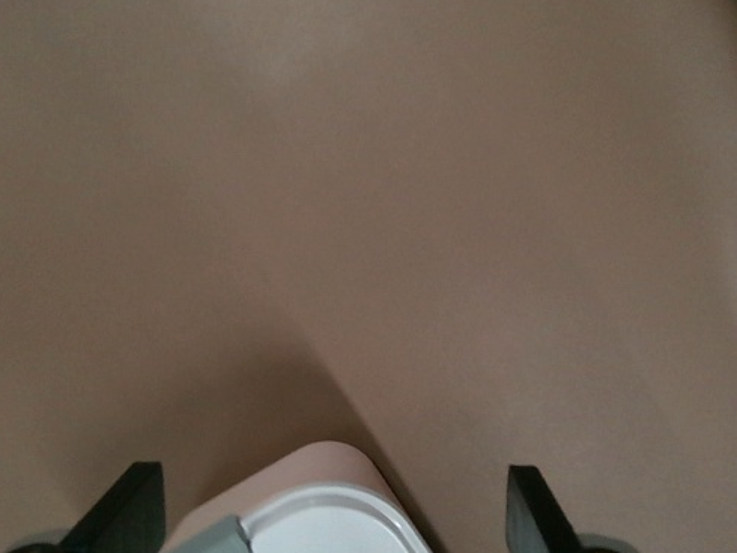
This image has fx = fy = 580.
**Question:** In the actual world, pixel (x=86, y=469) is how far from pixel (x=136, y=486)?
A) 13.6 centimetres B) 29.3 centimetres C) 42.9 centimetres D) 20.0 centimetres
**Answer:** C)

**Question:** Distance, pixel (x=275, y=56) to pixel (x=438, y=8)?
A) 25.4 centimetres B) 13.4 centimetres
**Answer:** B)

**Question:** In this image, is pixel (x=136, y=486) over 30 centimetres away from the camera?
A) No B) Yes
**Answer:** A)

**Question:** How far does the camera sit from pixel (x=465, y=362)?
A) 25.9 centimetres B) 13.5 centimetres C) 49.7 centimetres D) 95.4 centimetres
**Answer:** C)

**Question:** Depth estimate for pixel (x=340, y=157), please.
A) 31.4 centimetres B) 13.9 centimetres C) 47.2 centimetres D) 20.9 centimetres
**Answer:** C)

**Question:** depth of pixel (x=275, y=56)
A) 97.0 centimetres B) 10.4 centimetres C) 46.0 centimetres D) 21.8 centimetres
**Answer:** C)

**Question:** How far does pixel (x=438, y=8) lie from the point of view of this shot?
A) 68.2 centimetres B) 20.7 centimetres C) 30.8 centimetres D) 45.8 centimetres
**Answer:** D)

